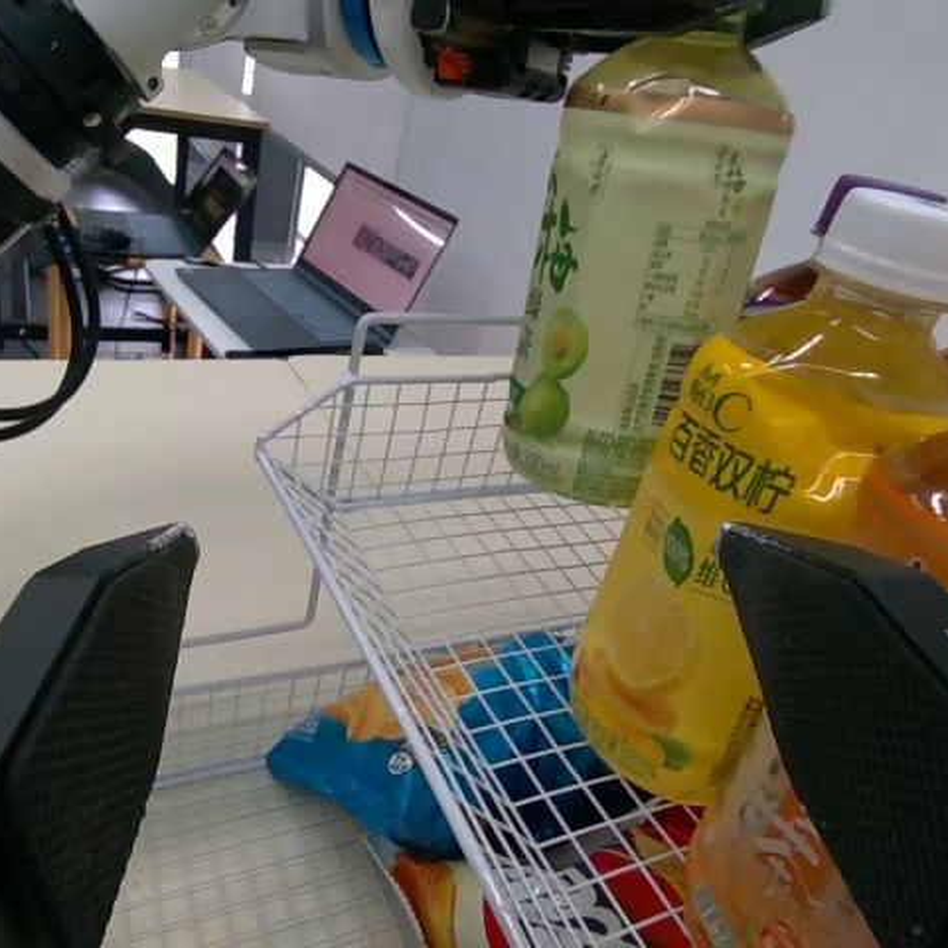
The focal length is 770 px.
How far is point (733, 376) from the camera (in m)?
0.171
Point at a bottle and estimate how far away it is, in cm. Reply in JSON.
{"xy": [822, 384], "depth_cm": 16.0}
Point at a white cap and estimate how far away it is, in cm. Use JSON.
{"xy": [901, 245], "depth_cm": 14.7}
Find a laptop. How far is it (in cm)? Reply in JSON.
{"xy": [374, 247], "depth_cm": 112.3}
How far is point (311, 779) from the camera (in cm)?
36.5
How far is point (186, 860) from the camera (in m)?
0.343
